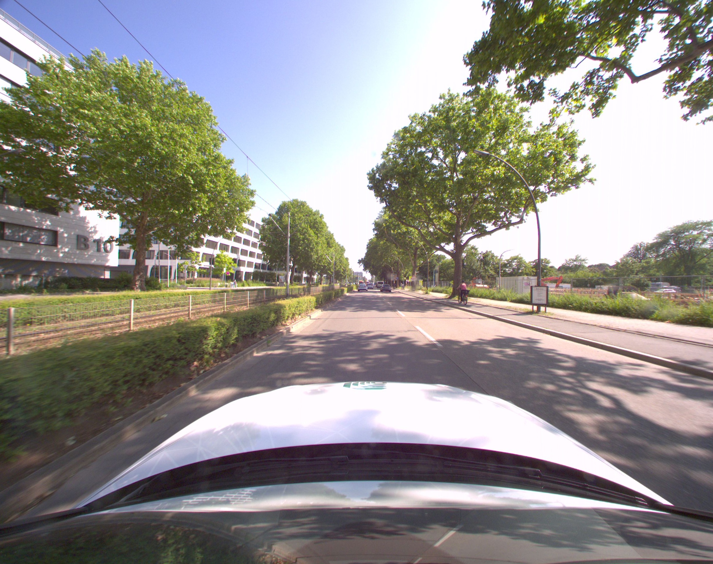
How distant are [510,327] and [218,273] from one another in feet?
185

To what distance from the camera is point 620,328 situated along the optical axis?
8720 millimetres

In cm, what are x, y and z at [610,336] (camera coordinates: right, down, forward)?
(733, 163, 786)

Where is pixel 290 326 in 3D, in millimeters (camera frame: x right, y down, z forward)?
(-2409, 1548, 9019)

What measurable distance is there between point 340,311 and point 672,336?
41.1ft

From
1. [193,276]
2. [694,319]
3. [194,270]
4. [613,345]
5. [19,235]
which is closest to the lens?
[613,345]

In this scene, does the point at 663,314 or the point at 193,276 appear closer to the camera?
the point at 663,314

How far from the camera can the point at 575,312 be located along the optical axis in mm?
13691

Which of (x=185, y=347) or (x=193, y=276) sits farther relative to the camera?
(x=193, y=276)

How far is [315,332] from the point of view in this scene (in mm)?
8614

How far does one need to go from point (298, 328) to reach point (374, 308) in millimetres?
8011

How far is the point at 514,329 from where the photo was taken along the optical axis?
9749 millimetres

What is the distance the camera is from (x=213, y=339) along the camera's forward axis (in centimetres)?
462

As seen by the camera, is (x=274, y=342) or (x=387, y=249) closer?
(x=274, y=342)

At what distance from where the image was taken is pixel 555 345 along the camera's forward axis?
715 cm

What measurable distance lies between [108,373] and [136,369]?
34cm

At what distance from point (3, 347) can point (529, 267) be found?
285 feet

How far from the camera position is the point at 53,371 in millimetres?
2335

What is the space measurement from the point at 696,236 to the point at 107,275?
138m

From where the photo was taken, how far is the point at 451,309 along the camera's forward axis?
17047 mm

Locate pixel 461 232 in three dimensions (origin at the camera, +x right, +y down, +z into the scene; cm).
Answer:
(922, -433, 2456)

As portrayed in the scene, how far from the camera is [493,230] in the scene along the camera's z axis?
2402 centimetres

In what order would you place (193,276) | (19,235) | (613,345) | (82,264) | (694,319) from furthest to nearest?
(193,276) > (82,264) > (19,235) > (694,319) > (613,345)
